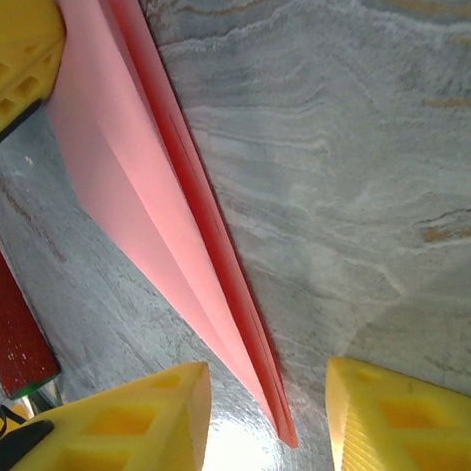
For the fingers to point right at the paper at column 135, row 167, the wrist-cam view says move up.
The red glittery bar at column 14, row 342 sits 29.3 cm from the gripper's fingertips.
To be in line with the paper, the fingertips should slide 4.5 cm to the left.
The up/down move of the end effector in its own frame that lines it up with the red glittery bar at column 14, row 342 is 13.8 cm down.
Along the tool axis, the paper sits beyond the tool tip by 6.0 cm.
